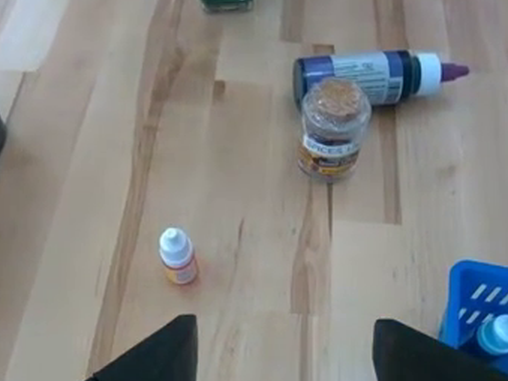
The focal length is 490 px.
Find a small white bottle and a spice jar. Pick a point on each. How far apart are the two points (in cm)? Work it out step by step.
Small white bottle: at (499, 335), depth ≈ 22.4 cm
Spice jar: at (336, 107), depth ≈ 27.2 cm
Gap in the image plane ≈ 13.7 cm
Depth gap = 27.2 - 22.4 = 4.8 cm
Distance = √(gap in the image plane² + depth gap²) = √(13.7² + 4.8²) = 14.5 cm
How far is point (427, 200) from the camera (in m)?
0.310
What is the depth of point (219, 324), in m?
0.276
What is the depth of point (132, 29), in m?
0.382
